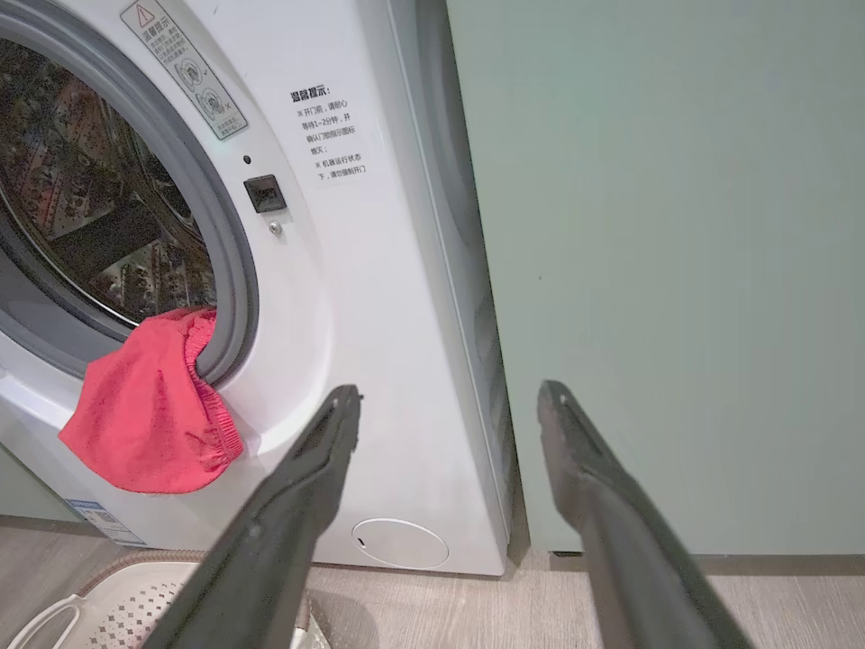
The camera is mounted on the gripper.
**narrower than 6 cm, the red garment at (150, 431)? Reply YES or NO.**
NO.

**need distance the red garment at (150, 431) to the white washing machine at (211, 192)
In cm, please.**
23.9

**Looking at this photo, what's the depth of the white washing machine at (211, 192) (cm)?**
29.8

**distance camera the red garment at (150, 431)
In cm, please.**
39.9

